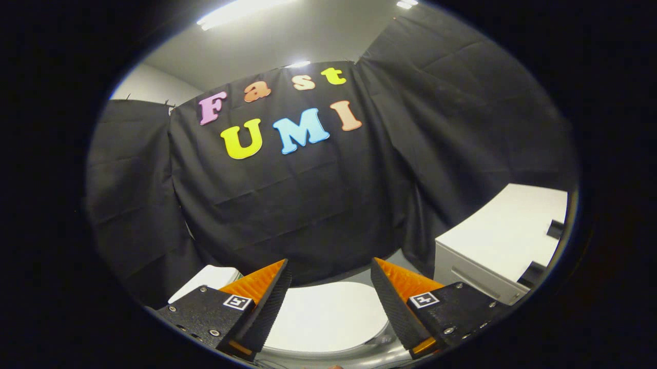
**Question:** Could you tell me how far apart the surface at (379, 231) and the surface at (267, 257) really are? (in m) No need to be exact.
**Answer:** 0.87 metres

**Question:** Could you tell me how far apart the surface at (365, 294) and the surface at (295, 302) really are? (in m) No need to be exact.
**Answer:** 0.24 metres

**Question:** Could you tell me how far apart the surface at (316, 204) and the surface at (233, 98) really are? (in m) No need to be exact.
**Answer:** 1.28 metres

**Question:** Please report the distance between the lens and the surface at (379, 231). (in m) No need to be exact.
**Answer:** 1.25 metres

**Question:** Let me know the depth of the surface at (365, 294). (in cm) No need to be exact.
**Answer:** 42 centimetres

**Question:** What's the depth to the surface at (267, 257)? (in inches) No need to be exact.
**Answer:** 42 inches

